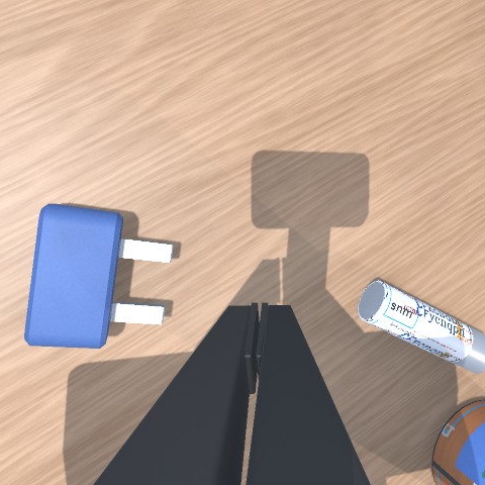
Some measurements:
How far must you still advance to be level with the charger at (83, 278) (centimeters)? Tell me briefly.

3.5 cm.

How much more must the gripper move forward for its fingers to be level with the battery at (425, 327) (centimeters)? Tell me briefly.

It's 6.1 cm.

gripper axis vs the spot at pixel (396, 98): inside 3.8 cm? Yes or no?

no

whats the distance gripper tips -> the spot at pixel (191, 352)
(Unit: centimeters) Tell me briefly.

Close to 8.1 cm.

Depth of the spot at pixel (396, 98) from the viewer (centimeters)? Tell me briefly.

Approximately 18.9 cm.

